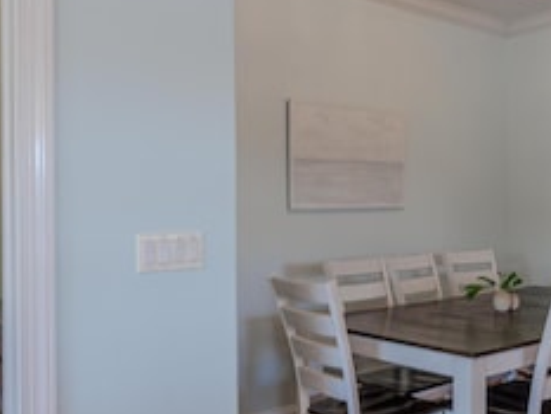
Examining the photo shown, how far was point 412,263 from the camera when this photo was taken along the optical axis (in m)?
4.00

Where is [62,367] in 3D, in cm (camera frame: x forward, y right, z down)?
(186, -52, 40)

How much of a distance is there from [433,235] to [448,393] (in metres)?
1.60

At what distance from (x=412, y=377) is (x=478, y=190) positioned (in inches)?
77.1

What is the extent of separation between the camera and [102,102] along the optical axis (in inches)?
74.8

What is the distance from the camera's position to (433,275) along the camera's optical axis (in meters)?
4.04

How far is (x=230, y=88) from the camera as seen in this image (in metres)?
2.12

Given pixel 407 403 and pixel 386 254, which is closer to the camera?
pixel 407 403

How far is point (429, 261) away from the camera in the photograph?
4080 mm

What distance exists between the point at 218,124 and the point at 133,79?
271 millimetres

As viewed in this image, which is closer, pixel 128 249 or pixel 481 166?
pixel 128 249

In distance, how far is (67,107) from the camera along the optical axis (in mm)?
1850

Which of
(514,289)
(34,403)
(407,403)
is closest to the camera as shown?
(34,403)

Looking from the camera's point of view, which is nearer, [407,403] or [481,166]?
[407,403]

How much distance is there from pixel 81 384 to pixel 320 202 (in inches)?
90.6

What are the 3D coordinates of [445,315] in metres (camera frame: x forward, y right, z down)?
(3.14, 0.80, 0.51)

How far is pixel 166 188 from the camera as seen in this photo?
2.01 m

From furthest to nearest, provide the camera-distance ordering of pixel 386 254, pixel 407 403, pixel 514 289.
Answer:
pixel 386 254, pixel 514 289, pixel 407 403

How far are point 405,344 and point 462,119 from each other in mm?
2507

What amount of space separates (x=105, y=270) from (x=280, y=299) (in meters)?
1.09

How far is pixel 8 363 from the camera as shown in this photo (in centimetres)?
185

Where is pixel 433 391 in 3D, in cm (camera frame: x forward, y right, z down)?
(306, 73, 83)

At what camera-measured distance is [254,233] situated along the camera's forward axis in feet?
12.4
